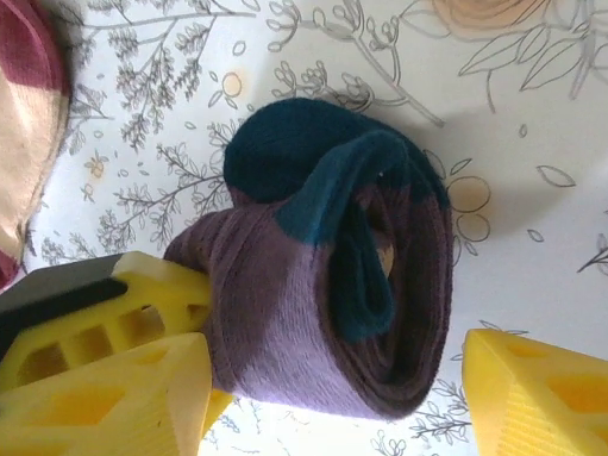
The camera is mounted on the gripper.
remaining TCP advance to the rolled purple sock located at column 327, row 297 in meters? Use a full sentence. Along the tool axis, the rolled purple sock located at column 327, row 297 sits beyond the tool tip by 0.015 meters.
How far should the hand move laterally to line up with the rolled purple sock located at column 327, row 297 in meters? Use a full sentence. Taken left-right from the claw, the rolled purple sock located at column 327, row 297 is located 0.002 meters to the left.
